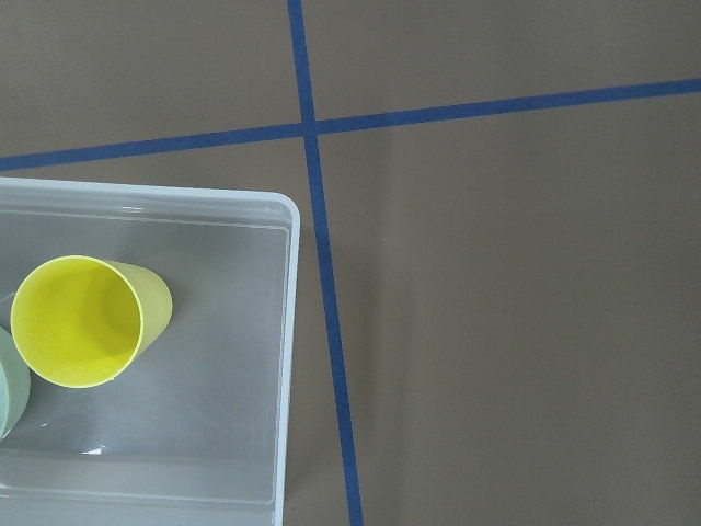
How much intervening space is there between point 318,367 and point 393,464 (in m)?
0.092

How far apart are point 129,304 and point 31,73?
0.181m

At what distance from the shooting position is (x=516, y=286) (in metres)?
0.378

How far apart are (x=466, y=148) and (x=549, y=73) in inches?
3.21

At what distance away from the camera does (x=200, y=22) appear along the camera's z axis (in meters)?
0.367

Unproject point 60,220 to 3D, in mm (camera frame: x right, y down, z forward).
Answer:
(-211, -33, 370)

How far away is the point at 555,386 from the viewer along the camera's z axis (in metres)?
0.382

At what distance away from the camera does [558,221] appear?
1.236 feet

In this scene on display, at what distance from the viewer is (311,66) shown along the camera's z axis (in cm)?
36.9

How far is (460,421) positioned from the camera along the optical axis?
1.252ft

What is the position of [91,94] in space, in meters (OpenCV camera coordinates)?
(-0.188, -0.124, 0.368)

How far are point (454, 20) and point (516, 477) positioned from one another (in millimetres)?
342

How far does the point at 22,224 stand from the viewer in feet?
1.212

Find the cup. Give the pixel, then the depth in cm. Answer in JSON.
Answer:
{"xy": [82, 322], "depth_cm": 34.7}

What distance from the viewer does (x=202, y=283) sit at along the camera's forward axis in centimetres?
37.4
